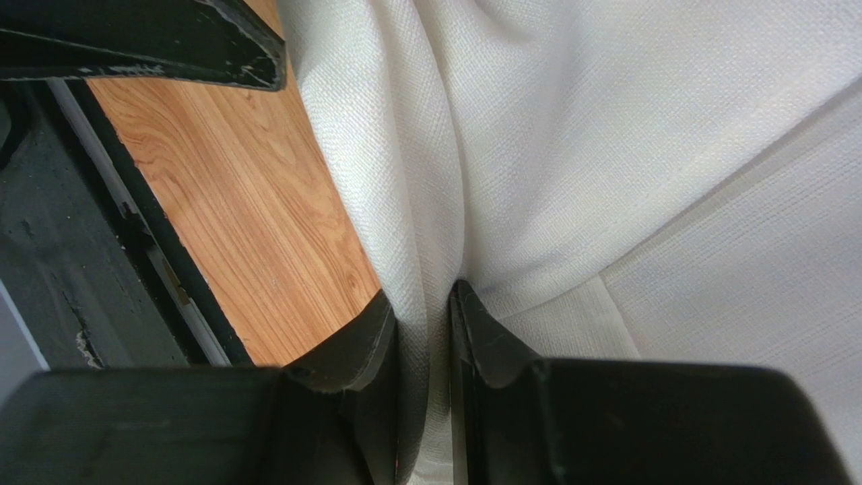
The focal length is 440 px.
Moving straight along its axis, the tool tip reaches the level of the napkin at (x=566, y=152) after 1.9 cm.
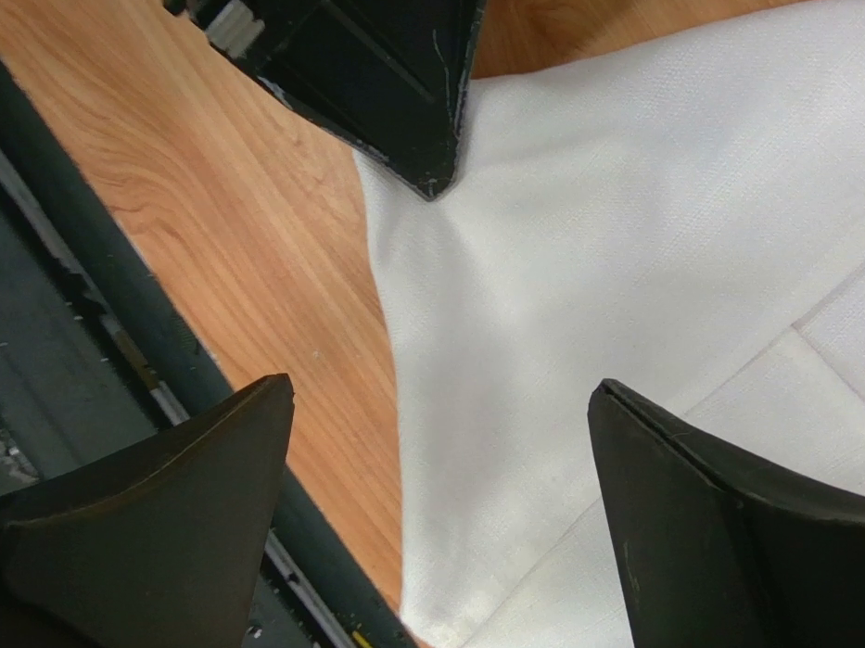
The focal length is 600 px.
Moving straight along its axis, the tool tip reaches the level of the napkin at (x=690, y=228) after 6.9 cm.
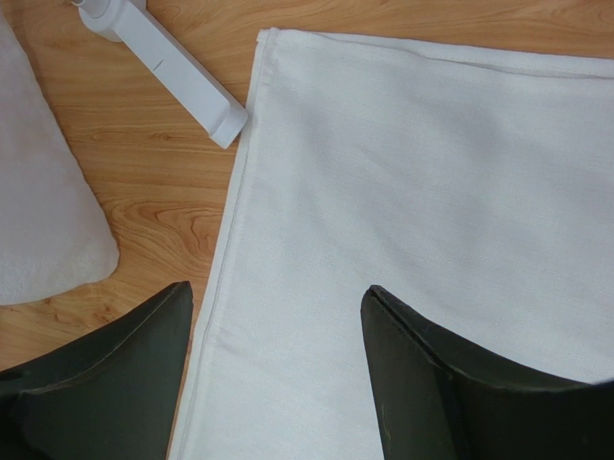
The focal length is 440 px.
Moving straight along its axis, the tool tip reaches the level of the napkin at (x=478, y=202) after 10.6 cm.
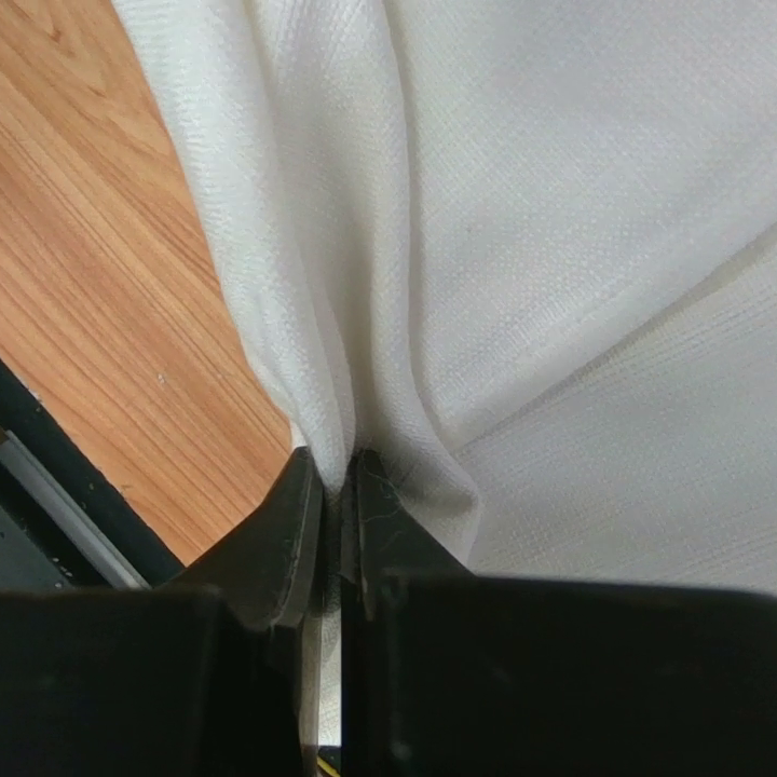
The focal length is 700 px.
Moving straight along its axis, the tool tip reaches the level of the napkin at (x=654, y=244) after 1.0 cm.
